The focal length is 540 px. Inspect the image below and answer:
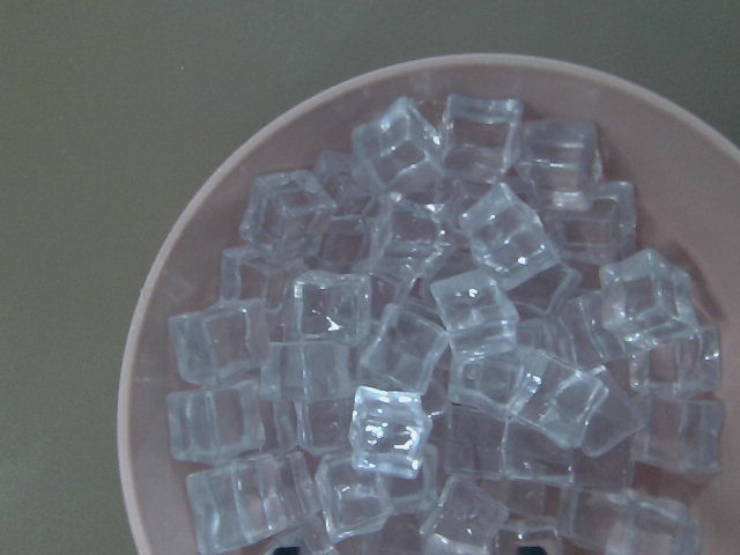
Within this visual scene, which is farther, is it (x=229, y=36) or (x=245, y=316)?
(x=229, y=36)

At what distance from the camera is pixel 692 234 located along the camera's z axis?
17.6cm

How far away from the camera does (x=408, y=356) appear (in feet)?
0.601

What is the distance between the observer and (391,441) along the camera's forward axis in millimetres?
181

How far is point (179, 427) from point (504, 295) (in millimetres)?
111

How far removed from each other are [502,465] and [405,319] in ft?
0.210

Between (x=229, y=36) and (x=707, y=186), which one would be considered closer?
(x=707, y=186)

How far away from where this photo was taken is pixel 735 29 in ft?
0.817

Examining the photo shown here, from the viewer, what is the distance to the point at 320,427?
0.187 meters

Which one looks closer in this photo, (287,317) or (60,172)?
(287,317)

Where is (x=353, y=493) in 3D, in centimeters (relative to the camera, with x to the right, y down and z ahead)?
(-0.6, 7.3, 18.4)

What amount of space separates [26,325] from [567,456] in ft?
0.809

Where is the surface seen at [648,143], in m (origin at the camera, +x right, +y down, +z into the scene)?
(0.084, -0.042, 0.163)

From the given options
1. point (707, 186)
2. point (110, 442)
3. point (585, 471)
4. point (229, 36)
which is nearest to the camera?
point (707, 186)

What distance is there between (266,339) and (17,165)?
183mm

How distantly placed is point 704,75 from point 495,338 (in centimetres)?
17.6

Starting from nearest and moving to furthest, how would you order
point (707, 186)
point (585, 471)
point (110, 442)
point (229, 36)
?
point (707, 186)
point (585, 471)
point (110, 442)
point (229, 36)

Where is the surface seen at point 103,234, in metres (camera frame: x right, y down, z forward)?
(-0.129, -0.022, 0.259)

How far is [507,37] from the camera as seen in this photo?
0.840 feet

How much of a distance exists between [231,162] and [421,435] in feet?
0.349

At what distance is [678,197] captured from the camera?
0.561 ft

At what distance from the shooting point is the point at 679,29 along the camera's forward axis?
251 millimetres

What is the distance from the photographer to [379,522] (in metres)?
0.185
